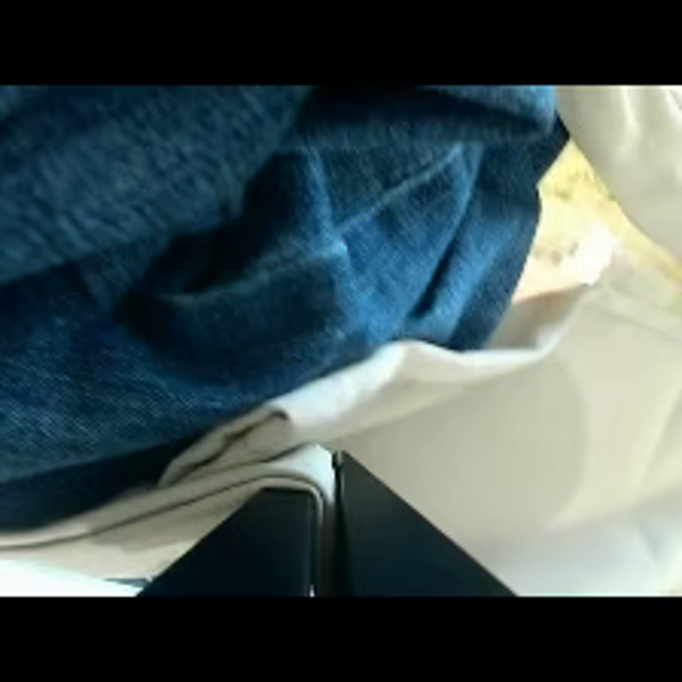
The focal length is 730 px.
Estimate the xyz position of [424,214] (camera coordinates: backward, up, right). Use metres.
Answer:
(-0.175, 0.033, 0.025)

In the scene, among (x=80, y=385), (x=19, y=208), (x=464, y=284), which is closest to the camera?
(x=19, y=208)

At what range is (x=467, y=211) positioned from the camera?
19.9 centimetres

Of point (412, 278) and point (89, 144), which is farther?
point (412, 278)

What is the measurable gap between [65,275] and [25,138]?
3.0 cm

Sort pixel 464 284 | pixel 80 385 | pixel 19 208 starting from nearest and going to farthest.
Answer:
pixel 19 208 → pixel 80 385 → pixel 464 284

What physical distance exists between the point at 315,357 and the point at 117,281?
1.65 inches

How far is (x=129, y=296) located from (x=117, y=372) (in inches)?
0.53

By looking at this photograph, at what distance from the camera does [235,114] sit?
9.8 centimetres

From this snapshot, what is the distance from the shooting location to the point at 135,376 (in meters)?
0.129

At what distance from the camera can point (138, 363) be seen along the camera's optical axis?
129 millimetres

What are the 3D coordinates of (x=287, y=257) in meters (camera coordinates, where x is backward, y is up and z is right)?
(-0.135, 0.018, -0.006)

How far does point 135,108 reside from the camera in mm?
92

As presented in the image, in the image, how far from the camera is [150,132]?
0.094 m

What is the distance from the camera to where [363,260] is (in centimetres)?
15.8

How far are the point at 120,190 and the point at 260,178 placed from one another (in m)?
0.045

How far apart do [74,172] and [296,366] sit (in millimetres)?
62

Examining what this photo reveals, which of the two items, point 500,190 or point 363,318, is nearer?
point 363,318

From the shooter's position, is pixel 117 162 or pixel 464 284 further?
pixel 464 284

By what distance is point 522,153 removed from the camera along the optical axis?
228 millimetres

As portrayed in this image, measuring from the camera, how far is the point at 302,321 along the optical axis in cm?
13.8

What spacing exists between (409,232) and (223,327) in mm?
58

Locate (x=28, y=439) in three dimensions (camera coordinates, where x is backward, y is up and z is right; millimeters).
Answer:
(-125, -15, -49)
